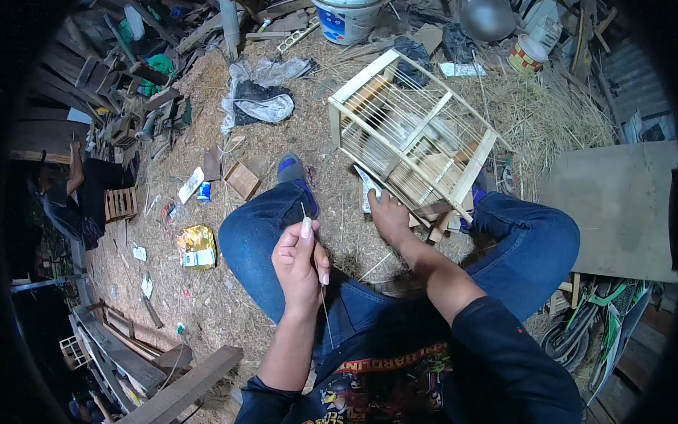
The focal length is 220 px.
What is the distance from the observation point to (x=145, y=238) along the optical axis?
3.510 feet

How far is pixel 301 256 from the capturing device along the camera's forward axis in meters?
0.28

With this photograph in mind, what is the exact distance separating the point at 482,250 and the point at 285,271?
0.82 metres

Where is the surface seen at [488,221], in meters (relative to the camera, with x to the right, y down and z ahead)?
(0.435, 0.024, 0.548)

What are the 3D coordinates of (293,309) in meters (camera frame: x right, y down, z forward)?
(-0.065, 0.138, 0.291)

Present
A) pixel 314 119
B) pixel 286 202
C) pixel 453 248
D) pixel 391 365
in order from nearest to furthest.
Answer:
pixel 391 365, pixel 286 202, pixel 453 248, pixel 314 119

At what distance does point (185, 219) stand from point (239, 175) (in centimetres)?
43.4

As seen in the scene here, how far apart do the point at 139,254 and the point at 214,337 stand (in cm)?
87.1

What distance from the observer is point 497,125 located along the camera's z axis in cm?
73.3

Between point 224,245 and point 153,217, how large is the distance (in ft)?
3.83

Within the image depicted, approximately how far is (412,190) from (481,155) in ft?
0.72

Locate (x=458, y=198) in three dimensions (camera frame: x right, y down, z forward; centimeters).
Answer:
(21.3, -2.6, 36.1)

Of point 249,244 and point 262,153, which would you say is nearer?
point 249,244

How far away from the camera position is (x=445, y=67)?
75.3 cm

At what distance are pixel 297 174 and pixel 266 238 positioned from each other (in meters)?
0.49

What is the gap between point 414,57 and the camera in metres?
0.75

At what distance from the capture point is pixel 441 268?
0.36 metres

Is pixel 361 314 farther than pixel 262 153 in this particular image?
No

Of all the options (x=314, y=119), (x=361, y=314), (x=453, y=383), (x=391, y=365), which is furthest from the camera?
(x=314, y=119)

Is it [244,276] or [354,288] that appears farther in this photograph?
[354,288]

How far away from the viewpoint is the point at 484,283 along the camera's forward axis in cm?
36.5

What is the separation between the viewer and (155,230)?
1.05 meters

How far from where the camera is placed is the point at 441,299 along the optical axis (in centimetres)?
34.8
